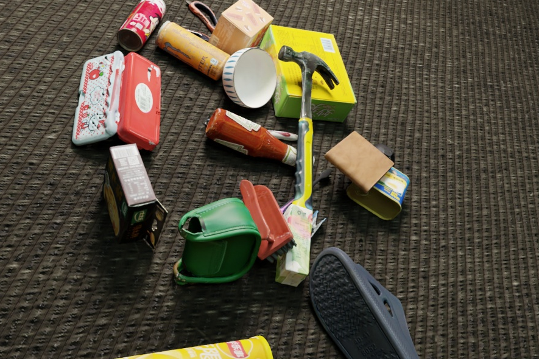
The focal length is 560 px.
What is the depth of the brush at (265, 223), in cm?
89.5
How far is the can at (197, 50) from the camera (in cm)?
111.3
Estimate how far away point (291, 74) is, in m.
1.14
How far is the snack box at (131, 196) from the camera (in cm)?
82.8
